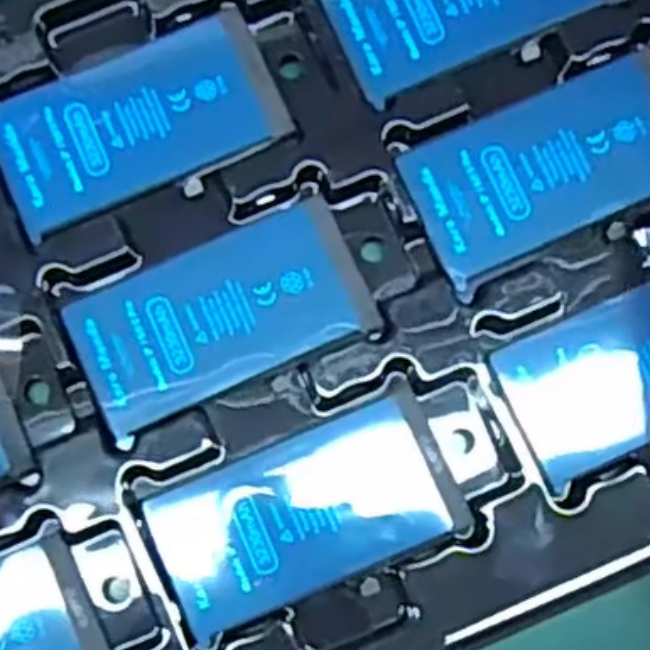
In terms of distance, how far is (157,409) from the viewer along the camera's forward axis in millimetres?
293

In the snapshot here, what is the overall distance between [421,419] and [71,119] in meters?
0.137

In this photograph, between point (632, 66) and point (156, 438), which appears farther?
point (632, 66)

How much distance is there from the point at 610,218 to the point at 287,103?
101 millimetres

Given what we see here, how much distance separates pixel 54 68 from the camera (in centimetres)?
31.0

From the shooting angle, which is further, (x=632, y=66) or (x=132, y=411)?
(x=632, y=66)

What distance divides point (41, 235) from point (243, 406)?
7.8 centimetres

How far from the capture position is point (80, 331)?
0.968ft

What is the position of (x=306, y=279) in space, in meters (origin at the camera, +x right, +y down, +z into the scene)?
(-0.006, -0.013, 0.303)

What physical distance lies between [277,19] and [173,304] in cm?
9.4

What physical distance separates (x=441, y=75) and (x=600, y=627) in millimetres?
173

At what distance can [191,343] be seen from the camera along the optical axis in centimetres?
29.7

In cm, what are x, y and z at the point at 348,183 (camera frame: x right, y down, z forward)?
(0.6, -4.1, 30.7)

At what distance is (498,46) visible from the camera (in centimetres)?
31.9

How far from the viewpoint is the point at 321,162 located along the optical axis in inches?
11.98

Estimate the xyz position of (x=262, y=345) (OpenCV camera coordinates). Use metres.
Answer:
(-0.019, 0.006, 0.300)

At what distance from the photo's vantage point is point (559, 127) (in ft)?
1.038

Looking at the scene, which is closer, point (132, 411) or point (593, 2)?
point (132, 411)

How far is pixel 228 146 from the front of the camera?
1.018 ft

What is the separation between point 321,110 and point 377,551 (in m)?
0.130

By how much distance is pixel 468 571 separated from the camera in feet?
0.936
